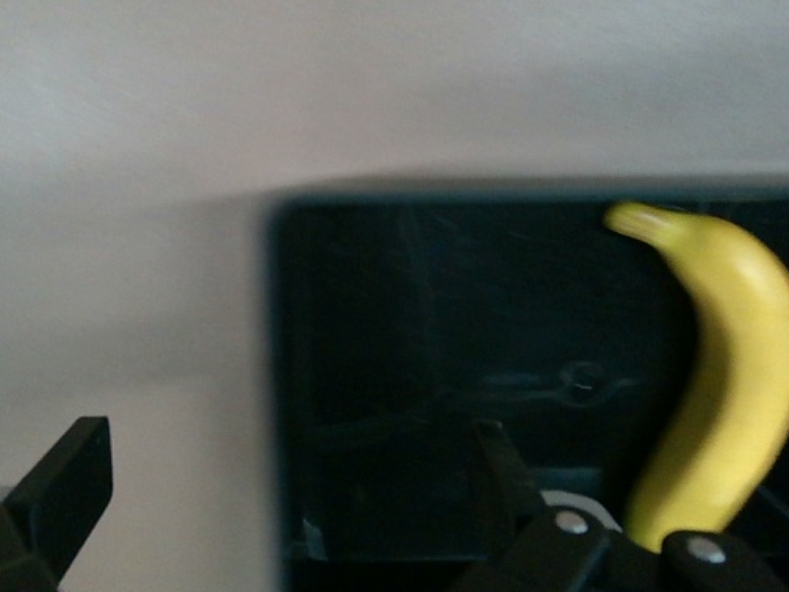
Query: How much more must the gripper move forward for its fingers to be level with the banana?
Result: 4.8in
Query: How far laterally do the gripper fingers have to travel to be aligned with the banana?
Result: Right 7.9in
